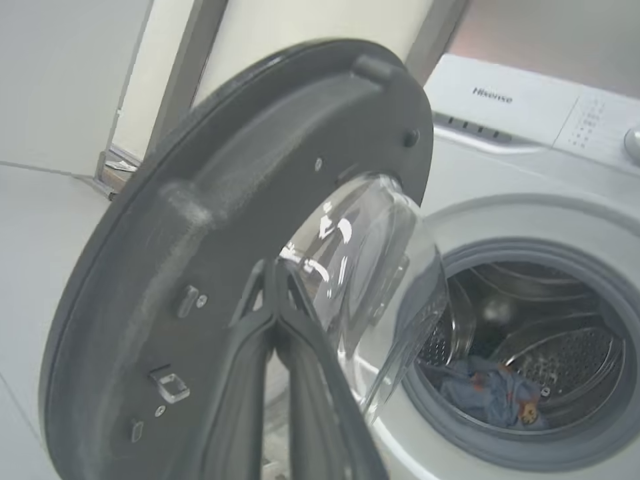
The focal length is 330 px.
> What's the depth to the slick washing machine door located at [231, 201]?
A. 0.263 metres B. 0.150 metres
B.
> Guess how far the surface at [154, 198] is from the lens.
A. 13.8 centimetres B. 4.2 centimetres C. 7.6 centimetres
A.
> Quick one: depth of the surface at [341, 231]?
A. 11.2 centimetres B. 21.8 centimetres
B.
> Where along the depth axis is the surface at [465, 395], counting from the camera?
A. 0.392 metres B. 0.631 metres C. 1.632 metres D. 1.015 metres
B.
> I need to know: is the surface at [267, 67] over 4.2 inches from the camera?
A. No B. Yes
B.
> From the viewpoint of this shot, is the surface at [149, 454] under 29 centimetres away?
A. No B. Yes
B.
